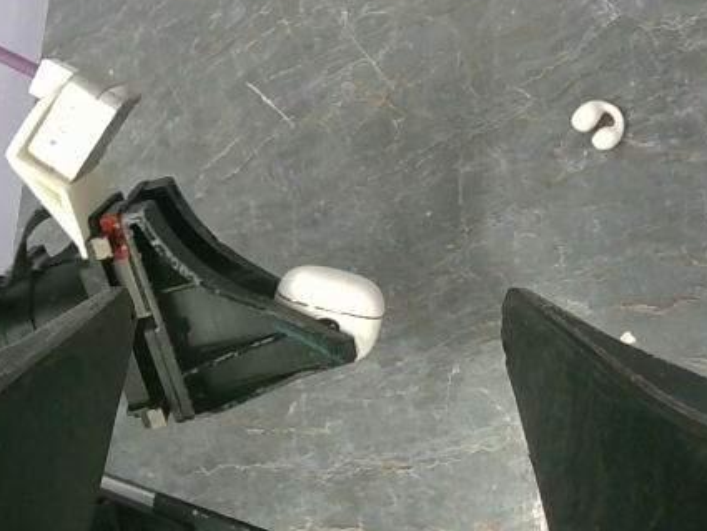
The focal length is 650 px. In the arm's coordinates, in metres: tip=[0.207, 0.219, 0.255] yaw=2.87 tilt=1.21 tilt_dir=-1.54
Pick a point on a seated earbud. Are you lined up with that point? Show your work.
Seated earbud: at (591, 112)
Going straight down, the gripper lands at: (611, 338)
Offset right in the picture ≈ 0.007 m, after correcting for the viewing angle (in raw pixels, the point is left of the landing spot)
Offset up in the picture ≈ 0.118 m
Picture right, in the arm's axes = (cos(yaw), sin(yaw)) = (cos(2.87), sin(2.87)) = (-0.963, 0.268)
Picture up, in the arm's axes = (-sin(yaw), cos(yaw)) = (-0.268, -0.963)
Move = offset right × picture right + offset up × picture up = 0.007 × (-0.963, 0.268) + 0.118 × (-0.268, -0.963) = (-0.038, -0.112) m
Target = tip + move = (0.207, 0.219) + (-0.038, -0.112) = (0.169, 0.107) m
Length of the move = √((-0.038)² + (-0.112)²) = 0.118 m
Lined up (within 0.02 m)? 0.118 ≥ 0.02, so no
